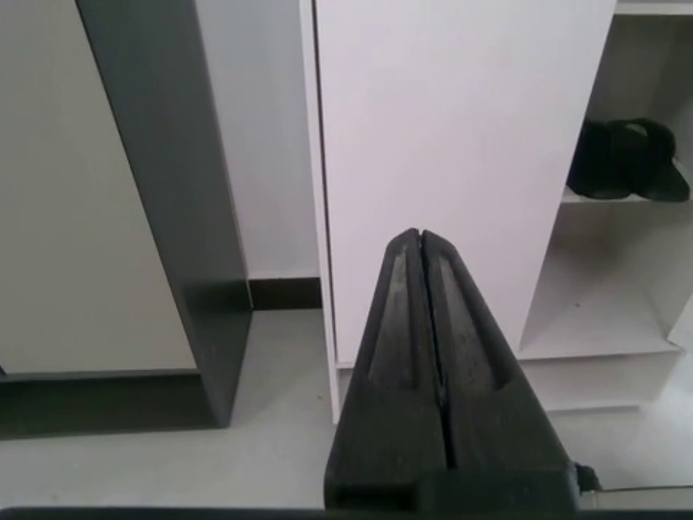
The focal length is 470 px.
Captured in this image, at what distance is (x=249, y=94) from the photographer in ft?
2.307

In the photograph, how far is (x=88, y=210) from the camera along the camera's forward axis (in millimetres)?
492

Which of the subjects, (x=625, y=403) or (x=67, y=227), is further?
(x=625, y=403)

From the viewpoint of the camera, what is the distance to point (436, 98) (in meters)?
0.423

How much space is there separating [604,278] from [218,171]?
62.8 cm

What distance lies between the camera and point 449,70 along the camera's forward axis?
1.340 feet

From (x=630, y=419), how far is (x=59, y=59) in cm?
86.2

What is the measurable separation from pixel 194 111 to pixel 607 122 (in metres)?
0.596

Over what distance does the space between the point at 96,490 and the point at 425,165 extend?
2.061 ft

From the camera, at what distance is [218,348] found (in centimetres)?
70.0

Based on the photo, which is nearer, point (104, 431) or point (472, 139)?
point (472, 139)

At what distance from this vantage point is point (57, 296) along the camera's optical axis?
562mm

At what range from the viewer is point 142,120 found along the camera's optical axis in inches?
18.42

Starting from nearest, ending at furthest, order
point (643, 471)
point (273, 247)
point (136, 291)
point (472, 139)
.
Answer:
1. point (472, 139)
2. point (136, 291)
3. point (643, 471)
4. point (273, 247)

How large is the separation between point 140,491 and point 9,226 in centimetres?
39.8

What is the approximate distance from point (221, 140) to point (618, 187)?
0.554 m

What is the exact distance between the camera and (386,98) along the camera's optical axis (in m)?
0.423

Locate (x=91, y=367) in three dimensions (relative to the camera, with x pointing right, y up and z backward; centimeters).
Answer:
(-32.8, -13.9, -63.8)

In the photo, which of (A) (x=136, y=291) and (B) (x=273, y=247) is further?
(B) (x=273, y=247)

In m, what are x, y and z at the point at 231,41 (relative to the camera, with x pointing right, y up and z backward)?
(-0.155, 0.295, -0.660)

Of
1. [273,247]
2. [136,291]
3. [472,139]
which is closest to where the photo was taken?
[472,139]

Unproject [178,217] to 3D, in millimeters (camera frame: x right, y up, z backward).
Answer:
(-190, 48, -555)

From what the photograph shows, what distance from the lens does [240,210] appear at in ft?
2.682
